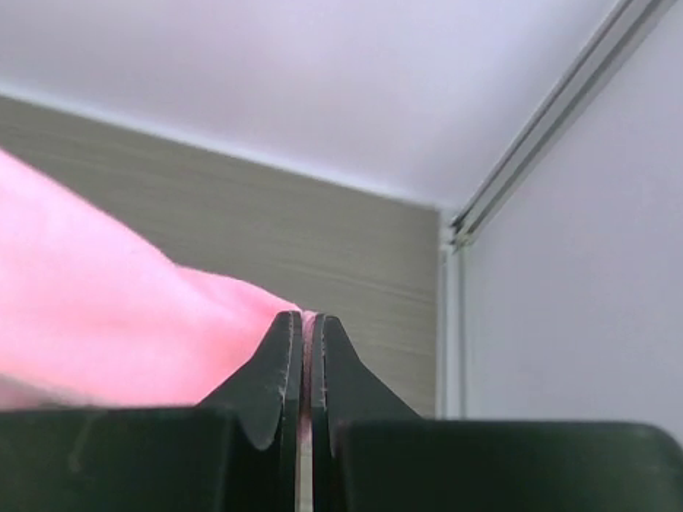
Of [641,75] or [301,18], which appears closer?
[641,75]

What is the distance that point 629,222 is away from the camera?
0.510 meters

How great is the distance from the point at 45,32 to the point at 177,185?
22.9cm

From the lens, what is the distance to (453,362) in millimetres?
712

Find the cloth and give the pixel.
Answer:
(13,286)

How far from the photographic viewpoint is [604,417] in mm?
480

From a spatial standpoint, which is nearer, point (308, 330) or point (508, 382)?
point (308, 330)

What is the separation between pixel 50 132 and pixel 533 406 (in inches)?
25.52

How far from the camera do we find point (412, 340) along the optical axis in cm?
68.3

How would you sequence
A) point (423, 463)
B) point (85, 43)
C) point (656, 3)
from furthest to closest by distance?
point (85, 43) → point (656, 3) → point (423, 463)

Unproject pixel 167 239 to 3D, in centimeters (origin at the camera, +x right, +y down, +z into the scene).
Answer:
(-20.5, -1.9, 66.4)

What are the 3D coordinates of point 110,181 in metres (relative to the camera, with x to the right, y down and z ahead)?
(-0.283, -0.091, 0.686)

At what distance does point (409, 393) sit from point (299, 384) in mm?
571

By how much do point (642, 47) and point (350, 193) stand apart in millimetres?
377

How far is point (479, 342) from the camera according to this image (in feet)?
2.371

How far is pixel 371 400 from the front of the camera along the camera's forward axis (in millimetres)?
87

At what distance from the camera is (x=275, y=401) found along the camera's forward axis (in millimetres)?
85

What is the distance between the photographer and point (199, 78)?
2.241 feet
